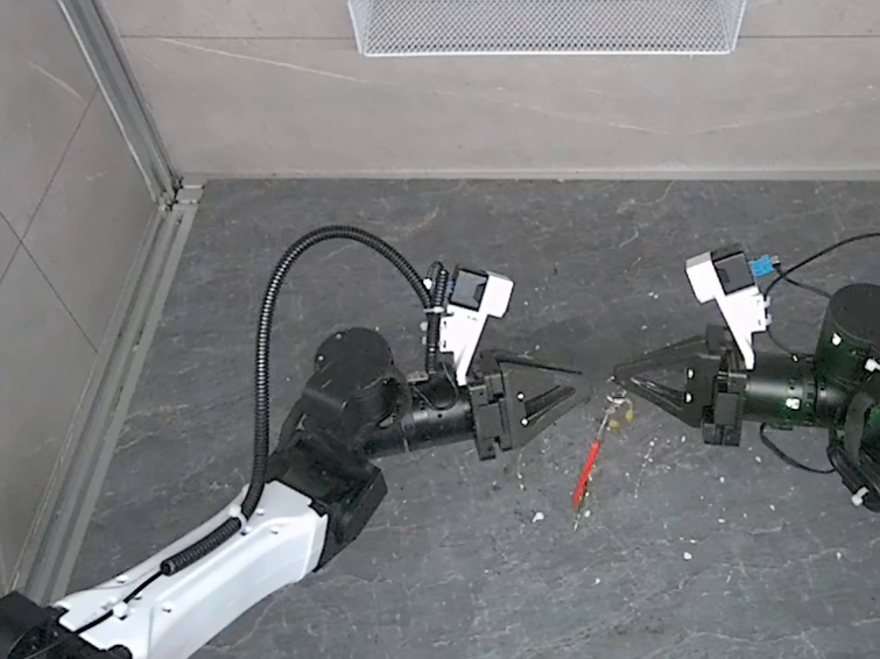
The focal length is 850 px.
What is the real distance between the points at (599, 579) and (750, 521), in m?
0.175
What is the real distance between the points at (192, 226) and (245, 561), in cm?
74.7
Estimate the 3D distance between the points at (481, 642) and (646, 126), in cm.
70.4
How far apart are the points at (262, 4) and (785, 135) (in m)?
0.720
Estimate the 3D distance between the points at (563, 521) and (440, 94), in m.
0.583
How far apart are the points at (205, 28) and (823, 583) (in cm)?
96.7
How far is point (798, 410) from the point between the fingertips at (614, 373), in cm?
14.8
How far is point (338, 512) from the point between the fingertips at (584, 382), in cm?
22.5
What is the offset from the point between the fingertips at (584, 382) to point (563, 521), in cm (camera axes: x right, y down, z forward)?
-1.1, 17.7, 19.1
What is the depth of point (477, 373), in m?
0.669
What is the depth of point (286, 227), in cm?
117.5
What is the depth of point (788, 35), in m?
1.078
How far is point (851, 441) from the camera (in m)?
0.623
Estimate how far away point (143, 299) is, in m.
1.123
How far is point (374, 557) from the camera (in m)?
0.885
